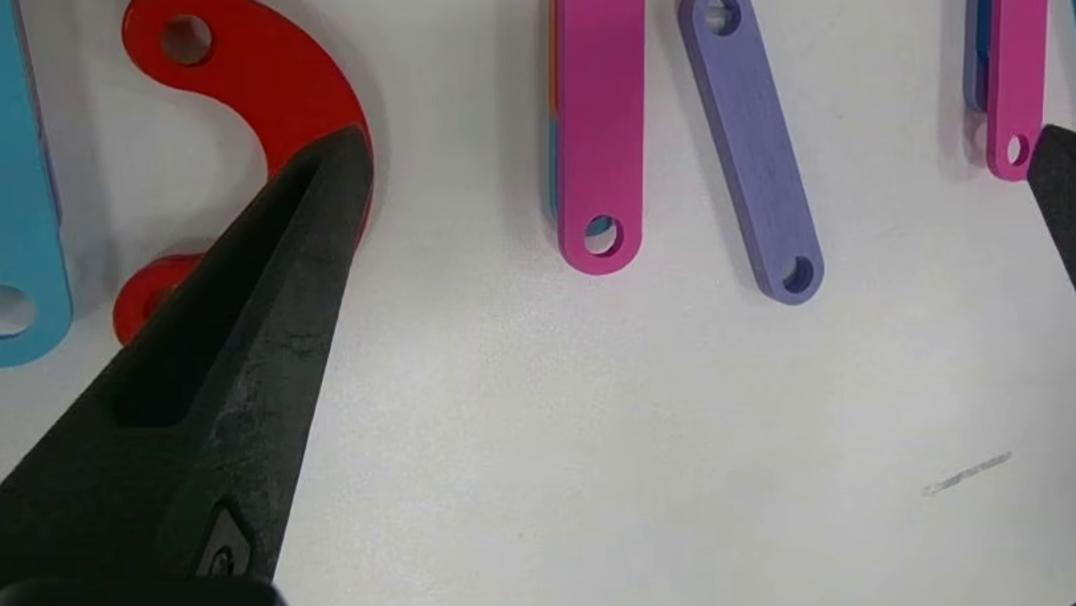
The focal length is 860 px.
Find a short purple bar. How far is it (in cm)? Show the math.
Location: (754, 137)
Opposite edges: (715, 152), (787, 130)
Size in the image = √((787 - 715)² + (152 - 130)²) = 75 px
Actual size ≈ 2.0 cm
Depth = focal length × actual size / size in the image = 860 × 2.0 / 75 = 22.9 cm
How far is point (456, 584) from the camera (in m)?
0.202
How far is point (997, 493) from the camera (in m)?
0.283
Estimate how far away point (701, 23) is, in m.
0.204
